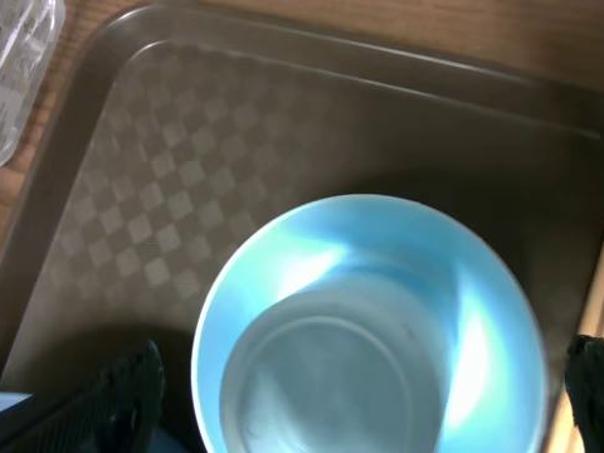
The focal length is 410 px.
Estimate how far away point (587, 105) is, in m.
0.18
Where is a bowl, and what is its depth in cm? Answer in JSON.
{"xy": [368, 350], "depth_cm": 10.0}
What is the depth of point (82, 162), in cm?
22.0
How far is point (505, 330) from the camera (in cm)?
14.0
